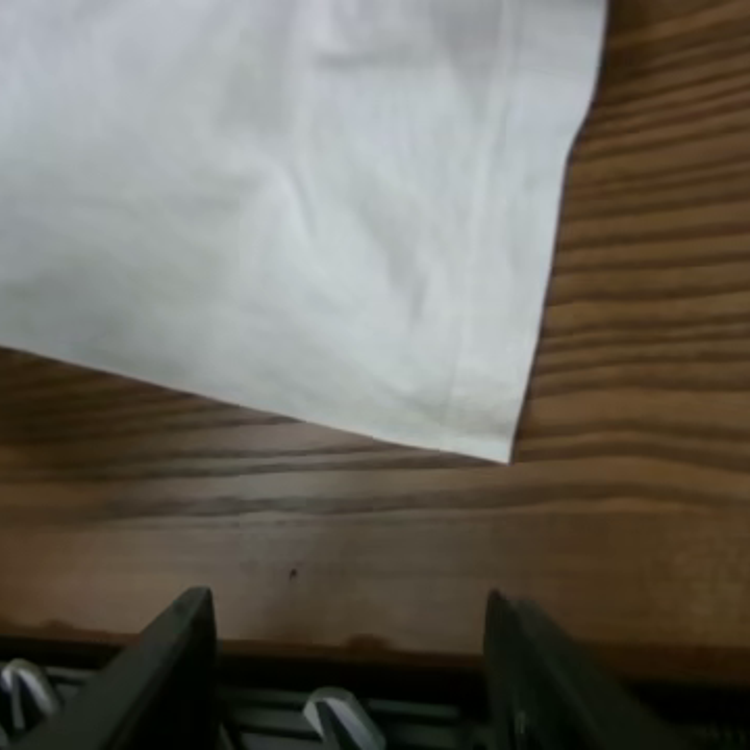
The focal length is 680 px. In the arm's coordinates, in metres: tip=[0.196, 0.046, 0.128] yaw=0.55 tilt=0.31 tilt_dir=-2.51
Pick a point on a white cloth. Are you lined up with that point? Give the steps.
White cloth: pixel (209, 196)
Going straight down, the gripper lands at: (504, 300)
Gap right in the image ≈ -0.104 m
Gap up in the image ≈ 0.025 m
Image right, in the arm's axes = (cos(yaw), sin(yaw)) = (cos(0.55), sin(0.55)) = (0.853, 0.523)
Image up, in the arm's axes = (-sin(yaw), cos(yaw)) = (-0.523, 0.853)
Move = gap right · image right + gap up · image up = -0.104 · (0.853, 0.523) + 0.025 · (-0.523, 0.853) = (-0.102, -0.033) m
New position = tip + move = (0.196, 0.046) + (-0.102, -0.033) = (0.094, 0.013) m
Length of the move = √((-0.102)² + (-0.033)²) = 0.107 m
Lined up (within 0.02 m)? 0.107 ≥ 0.02, so no
